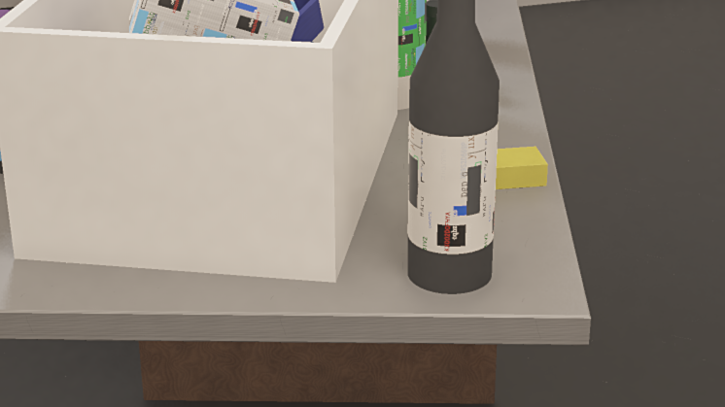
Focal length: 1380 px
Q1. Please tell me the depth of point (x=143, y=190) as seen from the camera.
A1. It's 1.22 m away.

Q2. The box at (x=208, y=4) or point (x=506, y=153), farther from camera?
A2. Point (x=506, y=153) sits farther back.

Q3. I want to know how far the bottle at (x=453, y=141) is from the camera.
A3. Around 1.15 m.

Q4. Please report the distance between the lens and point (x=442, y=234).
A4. Approximately 1.19 m.

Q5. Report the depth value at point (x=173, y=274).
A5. The depth is 1.25 m.

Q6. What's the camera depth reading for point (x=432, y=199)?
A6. The camera is 1.18 m from point (x=432, y=199).

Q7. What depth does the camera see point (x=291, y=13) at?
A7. I'd say 1.23 m.

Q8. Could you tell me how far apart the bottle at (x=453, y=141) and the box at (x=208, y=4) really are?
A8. approx 0.25 m

